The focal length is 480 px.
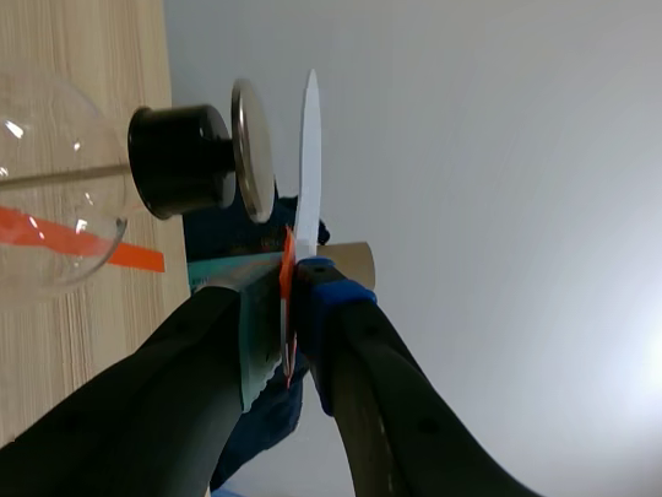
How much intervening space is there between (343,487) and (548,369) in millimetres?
955

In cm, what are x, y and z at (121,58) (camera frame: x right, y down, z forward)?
(-18.4, -16.7, 42.4)

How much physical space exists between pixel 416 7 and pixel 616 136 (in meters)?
0.506

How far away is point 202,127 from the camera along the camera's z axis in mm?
157

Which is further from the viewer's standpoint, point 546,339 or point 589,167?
point 546,339

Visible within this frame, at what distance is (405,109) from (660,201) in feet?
2.128

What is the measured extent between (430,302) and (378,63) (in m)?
0.628

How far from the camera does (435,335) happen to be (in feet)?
4.379

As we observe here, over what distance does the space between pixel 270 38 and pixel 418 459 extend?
2.990 feet

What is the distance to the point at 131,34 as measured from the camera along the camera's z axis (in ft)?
1.487

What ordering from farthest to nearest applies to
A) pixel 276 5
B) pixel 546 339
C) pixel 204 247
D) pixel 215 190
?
1. pixel 546 339
2. pixel 276 5
3. pixel 204 247
4. pixel 215 190

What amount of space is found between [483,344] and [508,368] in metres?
0.150

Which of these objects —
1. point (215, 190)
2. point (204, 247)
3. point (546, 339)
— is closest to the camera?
point (215, 190)

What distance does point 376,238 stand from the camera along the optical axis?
112.8 centimetres

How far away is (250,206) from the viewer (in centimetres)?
16.1

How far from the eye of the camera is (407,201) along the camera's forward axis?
107.1 centimetres

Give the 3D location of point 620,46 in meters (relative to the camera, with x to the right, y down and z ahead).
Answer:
(0.543, -0.379, 0.892)

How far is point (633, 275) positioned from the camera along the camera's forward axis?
3.988 ft

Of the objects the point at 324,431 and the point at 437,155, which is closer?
the point at 437,155

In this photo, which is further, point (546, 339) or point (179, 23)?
point (546, 339)

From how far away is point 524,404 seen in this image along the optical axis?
1546mm

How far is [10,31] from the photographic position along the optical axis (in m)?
0.280

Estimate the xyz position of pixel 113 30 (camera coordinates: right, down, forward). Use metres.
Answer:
(-0.187, -0.188, 0.416)
